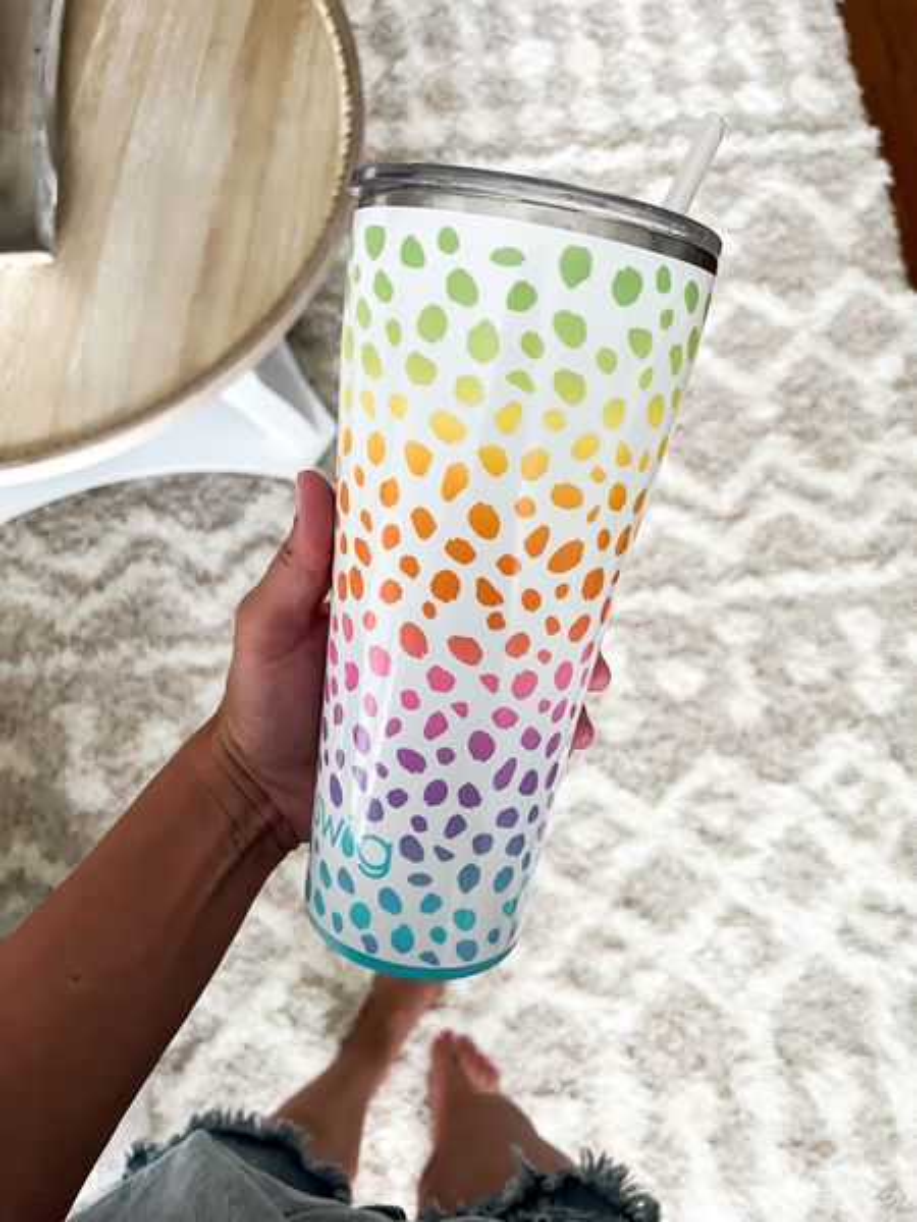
The colorful polka dot tumbler at (483,534) is approximately 3.3 inches in width.
Taking its longest dimension, the colorful polka dot tumbler at (483,534) measures about 9.1 inches.
The teal base of tumbler at (402,966) lies at roughly 23.0 inches from the camera.
Side to side, the width of the clear straw is about 0.3 inches.
